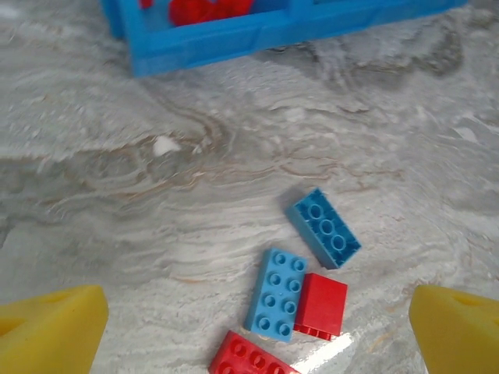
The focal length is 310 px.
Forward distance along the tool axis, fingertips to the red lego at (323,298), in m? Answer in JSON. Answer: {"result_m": 0.101}
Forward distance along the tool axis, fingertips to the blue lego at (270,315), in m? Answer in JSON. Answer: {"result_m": 0.093}
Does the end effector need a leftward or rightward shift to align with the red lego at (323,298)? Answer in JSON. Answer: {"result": "right"}
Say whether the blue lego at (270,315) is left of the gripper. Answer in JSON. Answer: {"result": false}
